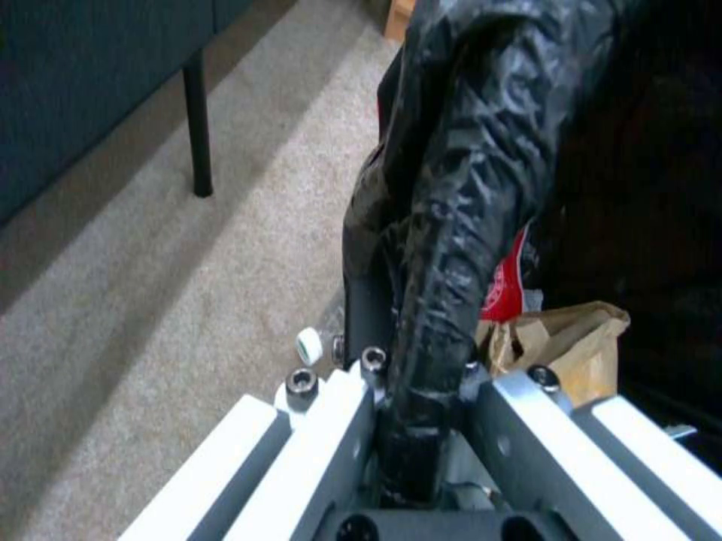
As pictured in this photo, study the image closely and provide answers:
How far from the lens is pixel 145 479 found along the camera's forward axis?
357 mm

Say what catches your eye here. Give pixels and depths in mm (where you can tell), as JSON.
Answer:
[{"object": "brown paper bag", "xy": [563, 342], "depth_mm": 227}, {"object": "red wrapper", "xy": [505, 282]}, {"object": "crinkled black bag", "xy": [459, 219]}]

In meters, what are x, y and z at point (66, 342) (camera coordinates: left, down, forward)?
(0.323, 0.061, 0.399)

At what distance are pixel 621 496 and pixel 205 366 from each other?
43.1 centimetres

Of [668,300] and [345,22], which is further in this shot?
[345,22]

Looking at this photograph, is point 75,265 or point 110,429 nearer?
point 110,429

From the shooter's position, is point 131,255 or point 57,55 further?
point 131,255

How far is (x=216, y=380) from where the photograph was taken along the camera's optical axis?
16.52 inches

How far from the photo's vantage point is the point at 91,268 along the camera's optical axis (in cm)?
44.7

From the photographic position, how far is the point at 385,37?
0.927 m

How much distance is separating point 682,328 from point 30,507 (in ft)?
1.675

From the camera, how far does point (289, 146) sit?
25.34 inches

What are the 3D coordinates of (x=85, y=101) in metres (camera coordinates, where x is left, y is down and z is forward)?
(0.206, -0.094, 0.273)

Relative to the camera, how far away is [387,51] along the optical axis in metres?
0.892

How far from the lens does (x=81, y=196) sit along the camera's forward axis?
1.614ft

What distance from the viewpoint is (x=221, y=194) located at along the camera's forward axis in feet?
1.817

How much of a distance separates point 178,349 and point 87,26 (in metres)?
0.262

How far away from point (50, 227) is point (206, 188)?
0.622 ft
